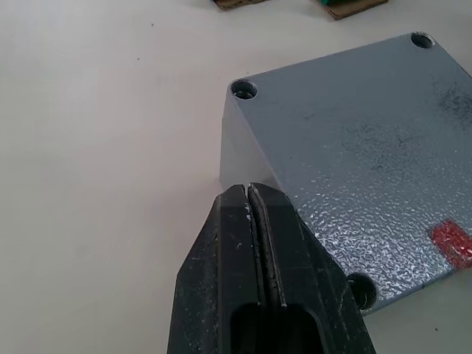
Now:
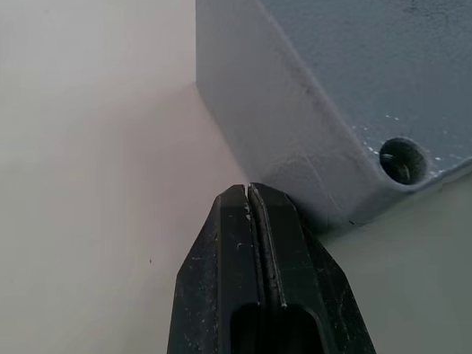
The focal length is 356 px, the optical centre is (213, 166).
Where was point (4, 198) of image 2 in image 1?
[67, 283]
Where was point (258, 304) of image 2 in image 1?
on the gripper
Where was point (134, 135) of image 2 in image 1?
[173, 226]
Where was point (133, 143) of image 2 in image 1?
[173, 233]
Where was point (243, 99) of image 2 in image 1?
hidden
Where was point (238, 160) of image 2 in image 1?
hidden
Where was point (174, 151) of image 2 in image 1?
hidden
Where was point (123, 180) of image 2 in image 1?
[166, 266]
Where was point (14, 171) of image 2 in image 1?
[75, 259]
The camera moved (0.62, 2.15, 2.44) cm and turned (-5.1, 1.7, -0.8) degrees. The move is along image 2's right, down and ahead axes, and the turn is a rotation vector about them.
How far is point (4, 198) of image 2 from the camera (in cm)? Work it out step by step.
Same point in image 1: (67, 283)
Lens distortion: small
Corrected for the turn = (67, 283) rotated by (5.1, -1.7, 0.8) degrees = (57, 248)
Shift in x = 57 - 4 = 53 px
Pixels from centre = 57 - 213 = -156 px
Depth = (focal length · move right - pixels from centre · move ahead) / shift = (356 · 0.62 - (-156) · 2.44) / 53 = (220.72 - (-380.64)) / 53 = 601.36 / 53 = 11.3 cm
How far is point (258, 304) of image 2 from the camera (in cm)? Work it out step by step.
Same point in image 1: it moves with the camera, so can't triangulate
Depth by eye ≈ 5.7 cm
